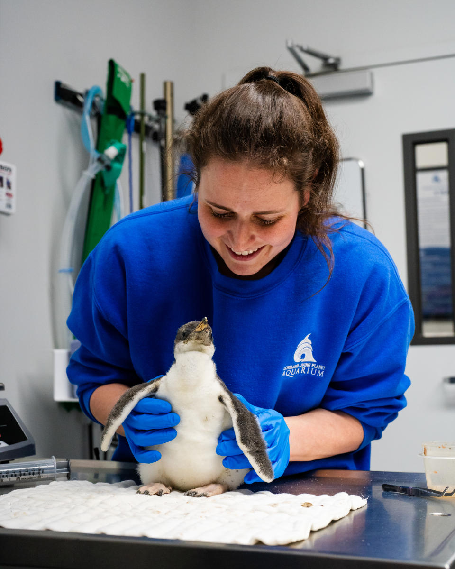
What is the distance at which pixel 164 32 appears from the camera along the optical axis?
11.0 feet

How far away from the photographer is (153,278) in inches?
51.8

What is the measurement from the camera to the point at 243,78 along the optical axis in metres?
1.27

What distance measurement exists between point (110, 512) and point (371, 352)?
65 cm

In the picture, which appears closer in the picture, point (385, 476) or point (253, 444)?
point (253, 444)

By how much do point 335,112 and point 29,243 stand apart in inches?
76.7

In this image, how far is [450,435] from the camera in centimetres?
304

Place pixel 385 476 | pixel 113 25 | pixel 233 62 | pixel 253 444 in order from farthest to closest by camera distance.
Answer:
1. pixel 233 62
2. pixel 113 25
3. pixel 385 476
4. pixel 253 444

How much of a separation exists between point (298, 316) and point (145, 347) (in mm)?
342

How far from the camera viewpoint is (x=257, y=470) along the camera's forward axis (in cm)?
98

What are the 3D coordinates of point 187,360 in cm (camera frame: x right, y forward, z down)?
(-7, 103, 13)

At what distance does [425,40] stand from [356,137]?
604 millimetres

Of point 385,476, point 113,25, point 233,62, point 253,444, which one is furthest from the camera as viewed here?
point 233,62

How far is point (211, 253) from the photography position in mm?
1317

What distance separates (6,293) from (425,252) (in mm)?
4567

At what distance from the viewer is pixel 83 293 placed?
1.37m

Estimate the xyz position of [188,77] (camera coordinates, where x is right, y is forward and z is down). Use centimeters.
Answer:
(-24, 364, -126)

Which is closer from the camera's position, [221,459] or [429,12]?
[221,459]

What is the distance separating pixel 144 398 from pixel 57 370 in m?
1.21

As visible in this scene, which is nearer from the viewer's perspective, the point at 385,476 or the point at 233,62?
the point at 385,476

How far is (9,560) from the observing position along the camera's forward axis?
0.76 m

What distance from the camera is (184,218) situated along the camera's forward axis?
4.51 ft

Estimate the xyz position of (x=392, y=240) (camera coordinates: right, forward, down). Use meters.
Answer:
(0.89, 3.23, -0.24)
